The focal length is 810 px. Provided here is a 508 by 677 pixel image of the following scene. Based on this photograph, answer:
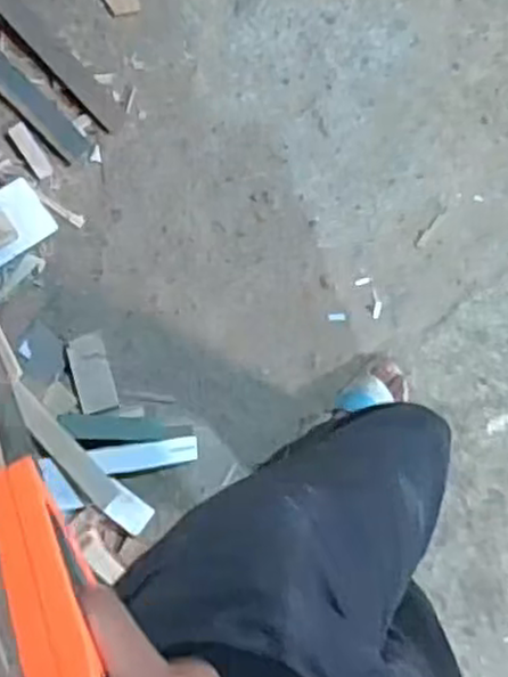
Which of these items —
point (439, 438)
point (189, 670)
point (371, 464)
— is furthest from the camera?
point (439, 438)

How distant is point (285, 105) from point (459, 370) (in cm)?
53.4

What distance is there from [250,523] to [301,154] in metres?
0.913

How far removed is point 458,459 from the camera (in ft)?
4.581

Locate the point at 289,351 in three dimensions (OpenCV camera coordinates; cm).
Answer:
(5.9, 2.0, 135.4)

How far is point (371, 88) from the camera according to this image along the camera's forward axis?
137.6 cm

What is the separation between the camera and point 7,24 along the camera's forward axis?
127.1 centimetres

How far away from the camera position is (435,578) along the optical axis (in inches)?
54.57

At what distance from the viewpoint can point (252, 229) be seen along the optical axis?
4.388ft

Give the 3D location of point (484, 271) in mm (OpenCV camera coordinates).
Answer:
(391, -115, 1398)

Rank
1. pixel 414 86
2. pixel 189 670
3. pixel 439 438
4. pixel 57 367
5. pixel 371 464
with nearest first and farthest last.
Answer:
pixel 189 670, pixel 371 464, pixel 439 438, pixel 57 367, pixel 414 86

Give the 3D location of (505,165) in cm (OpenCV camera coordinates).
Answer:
(43.9, -30.4, 142.8)

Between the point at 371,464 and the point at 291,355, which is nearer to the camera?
the point at 371,464

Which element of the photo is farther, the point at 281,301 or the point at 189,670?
the point at 281,301

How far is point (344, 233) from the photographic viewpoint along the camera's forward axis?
53.95 inches

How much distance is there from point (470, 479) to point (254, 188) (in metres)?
0.604

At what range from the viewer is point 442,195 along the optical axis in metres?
1.394

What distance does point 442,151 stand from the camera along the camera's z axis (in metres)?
1.400

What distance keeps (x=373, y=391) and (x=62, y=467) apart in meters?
0.495

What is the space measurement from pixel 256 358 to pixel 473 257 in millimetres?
410

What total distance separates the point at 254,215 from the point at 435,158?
1.096ft

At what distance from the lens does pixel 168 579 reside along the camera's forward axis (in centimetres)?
53.5

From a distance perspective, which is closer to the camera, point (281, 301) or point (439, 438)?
point (439, 438)
